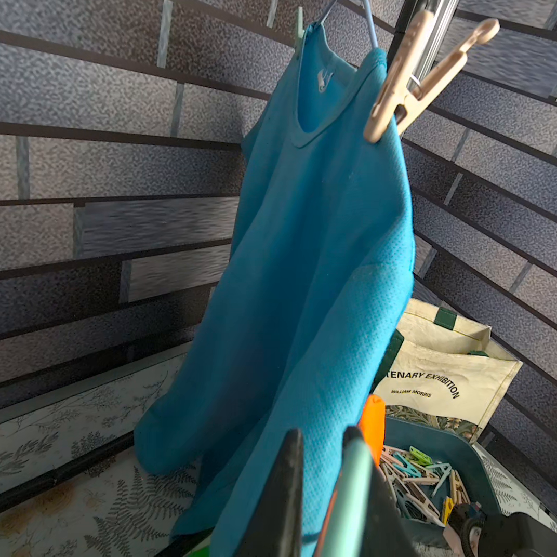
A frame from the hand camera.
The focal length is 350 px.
which vertical way in the frame should the gripper move to stay clear of the white clothespin at pixel (401, 103)? Down.
Measured directly from the gripper's fingertips, is the blue garment at pixel (231, 404) more than 0.1 m away? Yep.
Pretend the robot grabs the white clothespin at pixel (401, 103) and brings it to the blue garment at pixel (231, 404). Does the gripper carry it left or right in the frame? Left.
The blue garment at pixel (231, 404) is the target. Does the white clothespin at pixel (401, 103) need to go farther from the camera or closer to it to reach it? Answer with one word. Farther.
